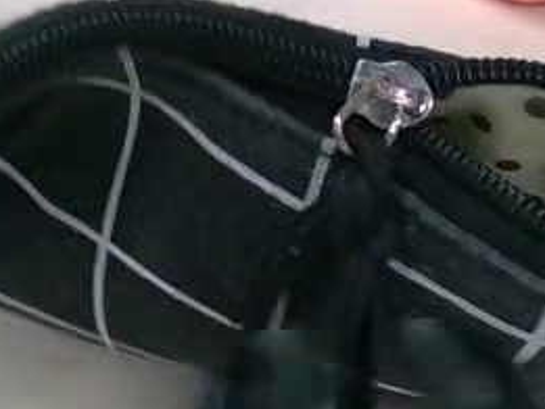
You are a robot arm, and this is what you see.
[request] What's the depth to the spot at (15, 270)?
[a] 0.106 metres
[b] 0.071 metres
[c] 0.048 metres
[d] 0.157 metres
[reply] [d]
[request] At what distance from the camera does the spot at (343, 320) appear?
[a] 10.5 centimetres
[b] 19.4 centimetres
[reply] [a]
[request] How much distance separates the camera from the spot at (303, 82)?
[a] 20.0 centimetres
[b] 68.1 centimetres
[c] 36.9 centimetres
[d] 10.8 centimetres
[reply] [d]
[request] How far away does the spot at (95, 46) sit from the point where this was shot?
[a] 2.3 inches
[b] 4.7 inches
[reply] [b]
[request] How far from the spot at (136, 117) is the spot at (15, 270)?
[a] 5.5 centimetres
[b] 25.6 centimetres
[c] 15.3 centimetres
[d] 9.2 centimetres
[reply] [a]
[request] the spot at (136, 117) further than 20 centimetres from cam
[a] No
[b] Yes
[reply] [a]
